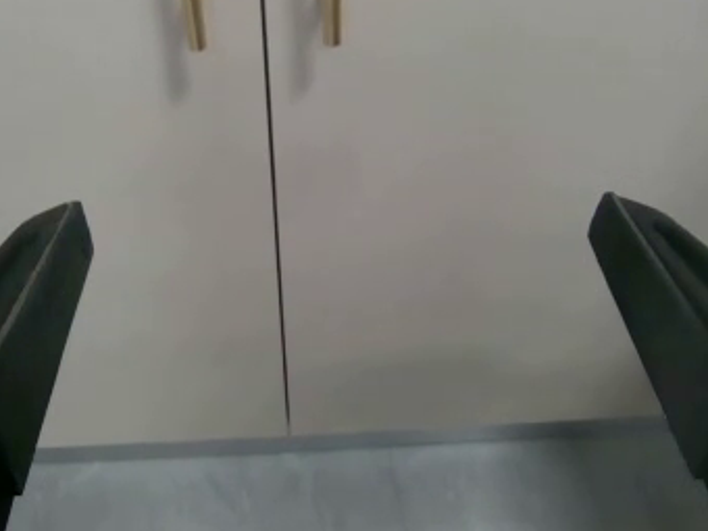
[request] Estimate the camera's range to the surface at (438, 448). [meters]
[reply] Looks like 0.817 m.
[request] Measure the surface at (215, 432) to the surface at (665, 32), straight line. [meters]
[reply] approx 0.514 m
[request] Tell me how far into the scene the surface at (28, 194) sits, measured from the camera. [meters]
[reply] 0.456 m, roughly.
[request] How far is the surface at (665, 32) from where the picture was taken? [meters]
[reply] 0.428 m or so.
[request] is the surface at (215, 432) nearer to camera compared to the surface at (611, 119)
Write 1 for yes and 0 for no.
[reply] 0
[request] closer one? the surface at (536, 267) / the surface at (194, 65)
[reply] The surface at (194, 65), I think.
